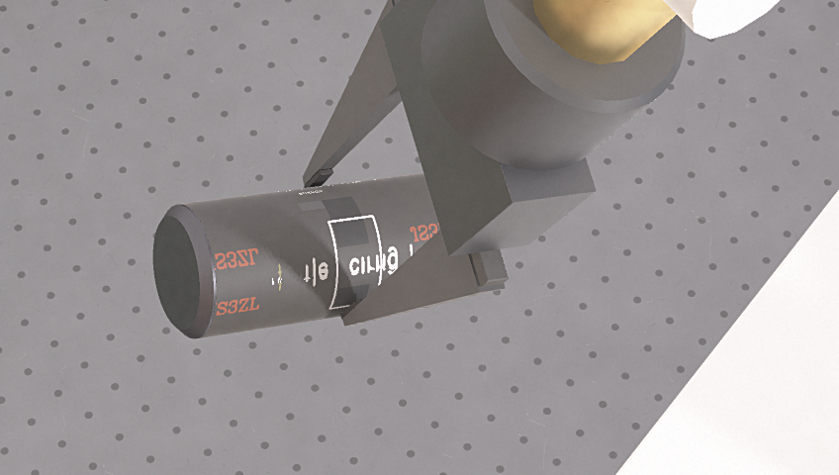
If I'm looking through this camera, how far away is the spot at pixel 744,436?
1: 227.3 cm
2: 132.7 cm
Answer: 2
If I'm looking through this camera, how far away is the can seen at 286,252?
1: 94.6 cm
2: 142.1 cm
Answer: 1
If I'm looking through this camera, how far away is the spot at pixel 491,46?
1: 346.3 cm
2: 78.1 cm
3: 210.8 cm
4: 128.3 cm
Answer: 2
